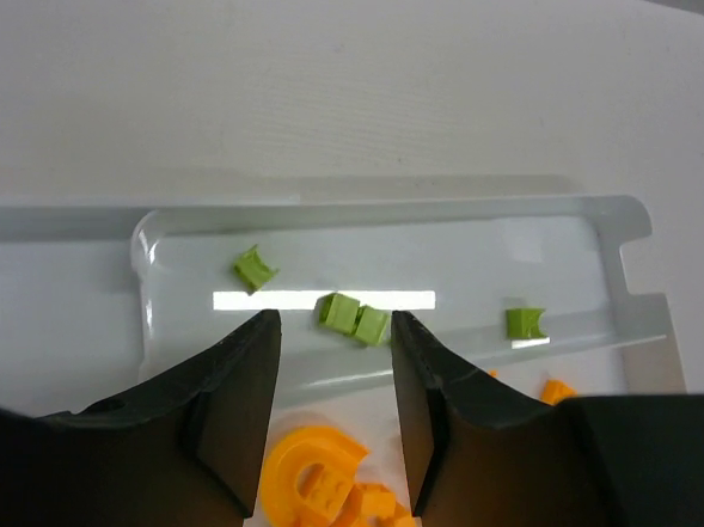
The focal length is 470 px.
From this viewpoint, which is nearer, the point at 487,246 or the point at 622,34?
the point at 487,246

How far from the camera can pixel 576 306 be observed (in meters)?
0.268

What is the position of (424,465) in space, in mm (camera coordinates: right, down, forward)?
(13, 36, 83)

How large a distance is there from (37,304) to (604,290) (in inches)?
11.46

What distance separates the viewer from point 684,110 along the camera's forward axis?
331 millimetres

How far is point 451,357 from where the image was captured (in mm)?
101

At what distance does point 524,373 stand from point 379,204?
0.126 metres

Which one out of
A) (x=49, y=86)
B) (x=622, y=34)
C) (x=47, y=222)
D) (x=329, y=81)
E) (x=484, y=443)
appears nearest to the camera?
(x=484, y=443)

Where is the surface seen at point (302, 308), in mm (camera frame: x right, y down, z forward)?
(-23, 21, 218)

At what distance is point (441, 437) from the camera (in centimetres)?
6.8

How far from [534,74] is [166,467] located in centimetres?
30.6

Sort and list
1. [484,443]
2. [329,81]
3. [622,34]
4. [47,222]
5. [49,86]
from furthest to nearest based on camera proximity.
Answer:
[622,34]
[329,81]
[49,86]
[47,222]
[484,443]

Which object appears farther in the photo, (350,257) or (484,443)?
(350,257)

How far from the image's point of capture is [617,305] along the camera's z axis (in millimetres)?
274

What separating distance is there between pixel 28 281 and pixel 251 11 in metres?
0.166

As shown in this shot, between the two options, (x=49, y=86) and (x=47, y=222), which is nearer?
(x=47, y=222)

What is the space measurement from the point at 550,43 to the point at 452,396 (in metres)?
0.299

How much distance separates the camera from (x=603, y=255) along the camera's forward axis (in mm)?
279

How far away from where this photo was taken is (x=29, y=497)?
41 millimetres

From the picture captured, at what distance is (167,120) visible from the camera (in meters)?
0.218

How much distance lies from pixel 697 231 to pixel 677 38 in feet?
0.482

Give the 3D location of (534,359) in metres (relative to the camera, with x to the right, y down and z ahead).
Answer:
(0.100, 0.052, 0.253)

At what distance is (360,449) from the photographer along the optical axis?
20.7 cm
